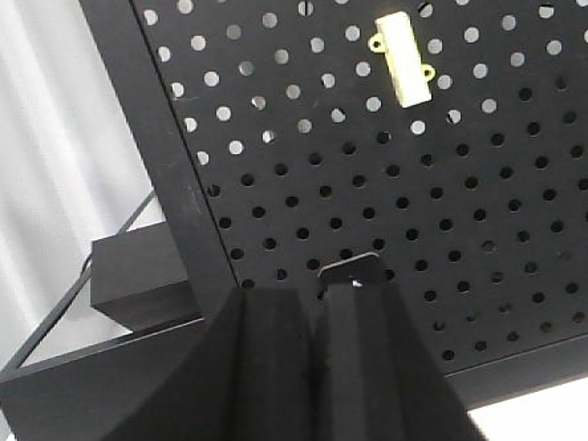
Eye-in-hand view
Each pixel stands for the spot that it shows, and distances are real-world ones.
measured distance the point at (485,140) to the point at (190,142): 12.5 cm.
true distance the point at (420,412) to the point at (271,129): 20.8 cm.
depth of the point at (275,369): 8.9 cm.
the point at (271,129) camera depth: 27.5 cm.
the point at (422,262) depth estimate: 29.8 cm.
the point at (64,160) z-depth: 100.2 cm.
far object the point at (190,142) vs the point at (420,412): The point at (190,142).
